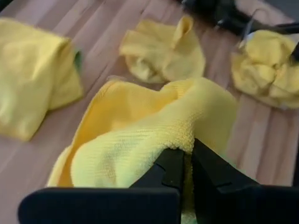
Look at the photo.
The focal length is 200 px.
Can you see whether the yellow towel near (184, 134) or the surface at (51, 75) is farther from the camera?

surface at (51, 75)

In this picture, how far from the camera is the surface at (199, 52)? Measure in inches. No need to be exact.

19

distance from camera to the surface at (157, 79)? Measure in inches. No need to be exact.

17

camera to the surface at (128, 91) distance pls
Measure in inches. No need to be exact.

7

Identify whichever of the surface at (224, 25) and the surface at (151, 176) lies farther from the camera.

surface at (224, 25)

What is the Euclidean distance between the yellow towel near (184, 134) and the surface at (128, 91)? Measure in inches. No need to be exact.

3

